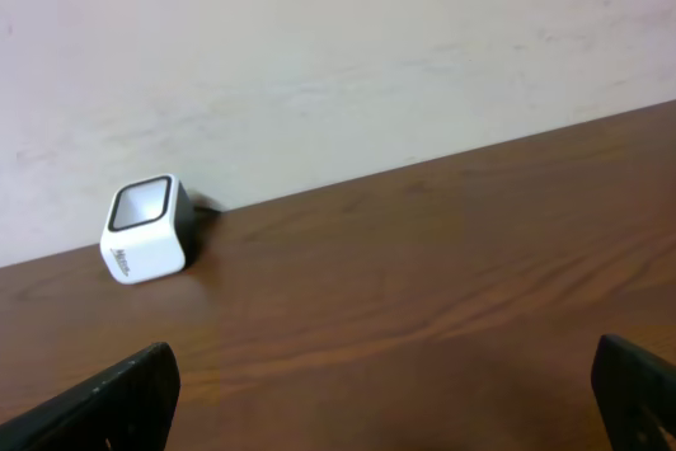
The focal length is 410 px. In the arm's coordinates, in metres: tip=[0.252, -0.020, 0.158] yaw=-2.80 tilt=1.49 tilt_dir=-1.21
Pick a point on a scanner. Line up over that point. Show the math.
Scanner: pixel (145, 230)
Spot straight below the gripper: below the image
Gap right in the image ≈ -0.290 m
Gap up in the image ≈ 0.328 m
Image right, in the arm's axes = (cos(yaw), sin(yaw)) = (cos(-2.80), sin(-2.80)) = (-0.942, -0.335)
Image up, in the arm's axes = (-sin(yaw), cos(yaw)) = (0.335, -0.942)
Move = gap right * image right + gap up * image up = -0.290 * (-0.942, -0.335) + 0.328 * (0.335, -0.942) = (0.383, -0.212) m
Goal = tip + move = (0.252, -0.020) + (0.383, -0.212) = (0.635, -0.232) m
Length of the move = sqrt(0.383^2 + (-0.212)^2) = 0.438 m
Lined up before moving (within 0.02 m)? 0.438 >= 0.02, so no
